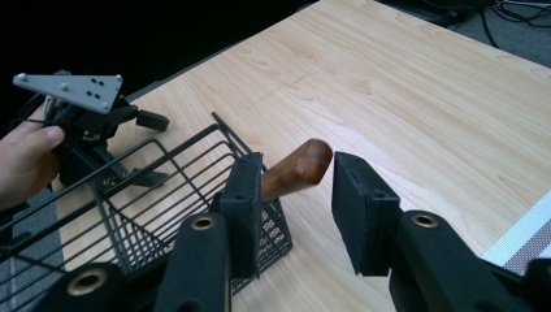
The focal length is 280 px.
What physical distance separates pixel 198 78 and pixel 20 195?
27.5 centimetres

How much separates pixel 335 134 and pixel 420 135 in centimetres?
9.5

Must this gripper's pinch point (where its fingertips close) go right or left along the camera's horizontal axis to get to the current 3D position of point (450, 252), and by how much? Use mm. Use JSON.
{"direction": "right", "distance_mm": 27}

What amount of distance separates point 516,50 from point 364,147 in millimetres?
1459

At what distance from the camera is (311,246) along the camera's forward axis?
270mm

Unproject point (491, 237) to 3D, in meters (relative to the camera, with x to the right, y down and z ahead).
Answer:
(0.193, 0.071, 0.248)

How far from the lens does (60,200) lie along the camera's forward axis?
35.4 centimetres

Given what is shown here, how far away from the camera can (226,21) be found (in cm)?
134.5

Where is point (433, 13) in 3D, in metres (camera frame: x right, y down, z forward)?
(0.840, -0.757, 1.478)

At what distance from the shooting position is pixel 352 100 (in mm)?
372

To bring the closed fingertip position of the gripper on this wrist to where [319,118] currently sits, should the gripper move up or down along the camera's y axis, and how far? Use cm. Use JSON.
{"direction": "up", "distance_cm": 5.7}

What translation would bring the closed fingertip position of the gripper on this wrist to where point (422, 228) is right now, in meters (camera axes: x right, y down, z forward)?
(0.026, 0.008, -0.047)

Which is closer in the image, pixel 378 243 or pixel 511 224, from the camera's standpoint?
pixel 378 243

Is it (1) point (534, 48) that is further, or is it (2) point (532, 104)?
(1) point (534, 48)

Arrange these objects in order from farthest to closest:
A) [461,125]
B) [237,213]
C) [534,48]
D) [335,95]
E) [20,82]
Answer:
[534,48], [335,95], [461,125], [20,82], [237,213]

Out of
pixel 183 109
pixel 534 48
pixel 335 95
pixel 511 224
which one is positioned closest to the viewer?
pixel 511 224

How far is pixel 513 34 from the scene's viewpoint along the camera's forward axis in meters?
1.340

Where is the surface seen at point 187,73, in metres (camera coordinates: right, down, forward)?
(-0.145, -0.140, 0.471)

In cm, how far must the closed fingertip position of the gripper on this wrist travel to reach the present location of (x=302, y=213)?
18.7

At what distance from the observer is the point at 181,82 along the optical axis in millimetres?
460

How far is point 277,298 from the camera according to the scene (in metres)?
0.248

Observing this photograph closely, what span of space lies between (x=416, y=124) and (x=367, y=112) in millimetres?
59

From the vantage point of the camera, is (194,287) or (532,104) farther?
(532,104)

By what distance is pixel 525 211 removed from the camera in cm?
25.6

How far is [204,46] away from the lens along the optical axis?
1379mm

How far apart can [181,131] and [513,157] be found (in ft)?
1.288

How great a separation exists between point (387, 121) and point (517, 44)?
4.755 feet
